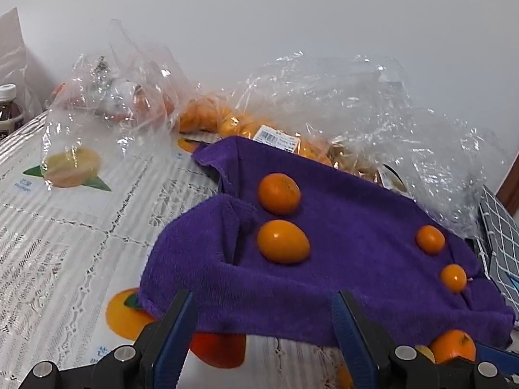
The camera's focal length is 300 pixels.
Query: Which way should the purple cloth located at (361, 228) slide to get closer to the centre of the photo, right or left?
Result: Left
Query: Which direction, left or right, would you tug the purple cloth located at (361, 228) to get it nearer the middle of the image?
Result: Left
